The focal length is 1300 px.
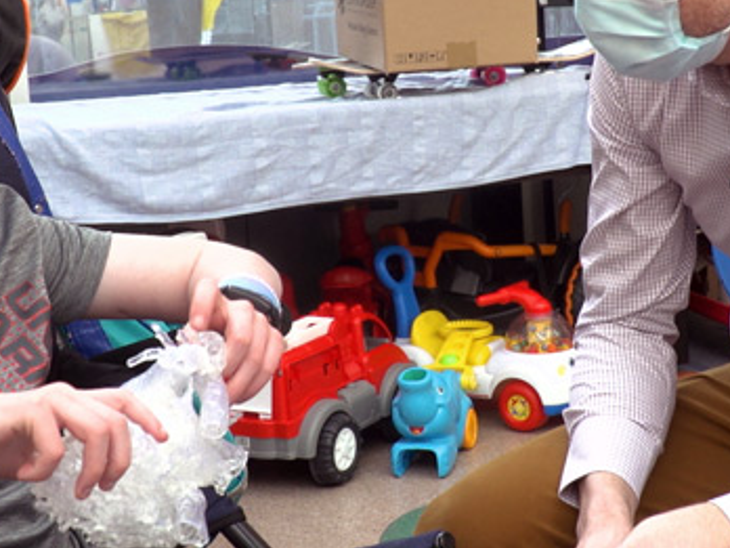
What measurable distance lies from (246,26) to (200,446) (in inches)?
114

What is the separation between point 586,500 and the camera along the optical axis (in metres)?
1.27

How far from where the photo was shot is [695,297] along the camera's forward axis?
3396 millimetres

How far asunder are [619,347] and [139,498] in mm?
553

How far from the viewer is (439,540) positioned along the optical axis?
1148 mm

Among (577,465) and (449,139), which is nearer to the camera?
(577,465)

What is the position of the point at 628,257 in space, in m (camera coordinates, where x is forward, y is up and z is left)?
(1.43, 0.02, -0.29)

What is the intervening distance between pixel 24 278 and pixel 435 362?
1807mm

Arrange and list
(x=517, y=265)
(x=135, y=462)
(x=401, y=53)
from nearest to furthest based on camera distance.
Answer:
(x=135, y=462)
(x=401, y=53)
(x=517, y=265)

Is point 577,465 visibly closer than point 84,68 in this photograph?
Yes

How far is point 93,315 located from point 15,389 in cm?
15

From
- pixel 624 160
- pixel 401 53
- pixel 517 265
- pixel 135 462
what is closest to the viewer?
pixel 135 462

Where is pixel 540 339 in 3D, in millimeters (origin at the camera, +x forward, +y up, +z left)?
(3006, -150, -405)

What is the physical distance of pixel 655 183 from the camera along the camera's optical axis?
1412 millimetres

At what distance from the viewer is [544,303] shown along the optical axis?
120 inches

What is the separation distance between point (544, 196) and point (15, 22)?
2.27 metres

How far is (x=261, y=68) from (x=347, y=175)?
3.62ft

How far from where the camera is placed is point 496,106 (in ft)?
9.82

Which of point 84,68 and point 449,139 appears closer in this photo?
point 449,139

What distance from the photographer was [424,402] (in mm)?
2707

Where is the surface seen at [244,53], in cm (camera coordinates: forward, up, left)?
(388, 66, 36)

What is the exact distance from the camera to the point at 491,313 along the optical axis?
139 inches

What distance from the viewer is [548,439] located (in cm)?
144
